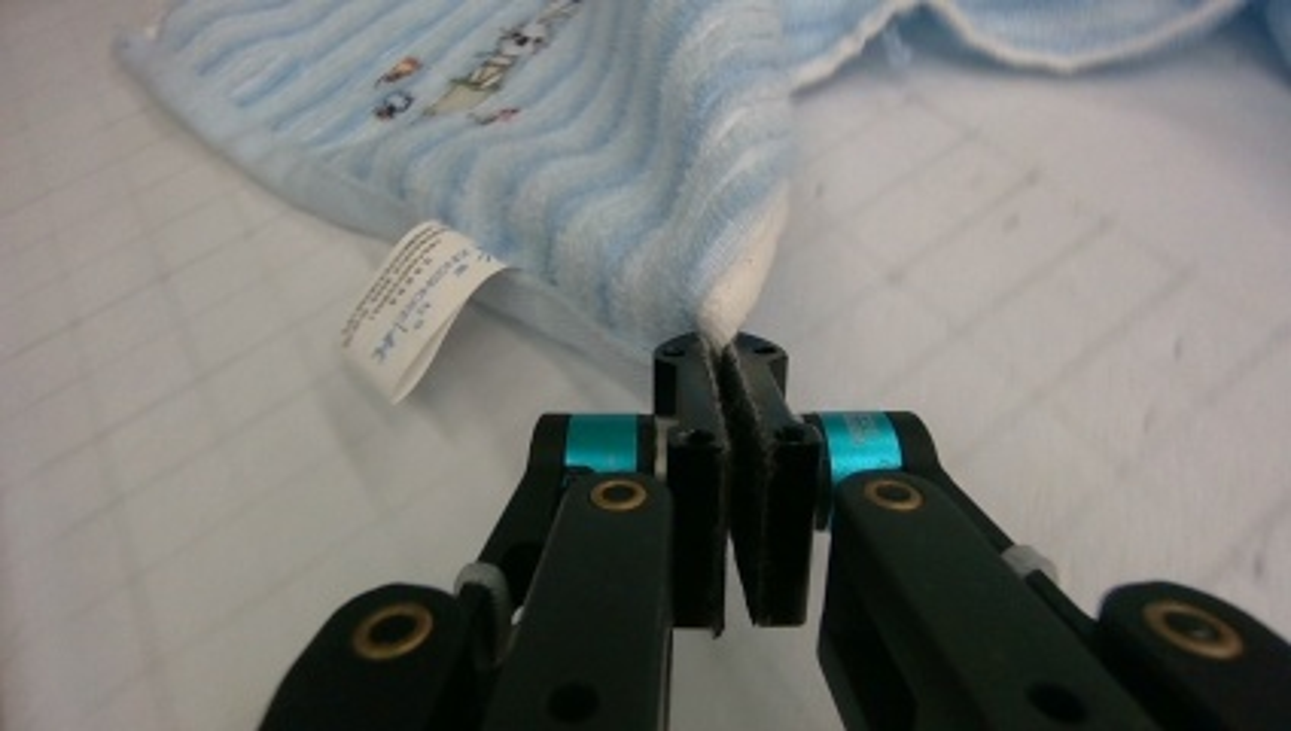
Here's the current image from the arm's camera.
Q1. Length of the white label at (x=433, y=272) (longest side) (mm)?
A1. 35mm

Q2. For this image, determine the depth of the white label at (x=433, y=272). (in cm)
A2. 12.9cm

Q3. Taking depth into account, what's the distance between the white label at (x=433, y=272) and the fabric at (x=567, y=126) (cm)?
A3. 7.3cm

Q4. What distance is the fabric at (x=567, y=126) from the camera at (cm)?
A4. 18.0cm

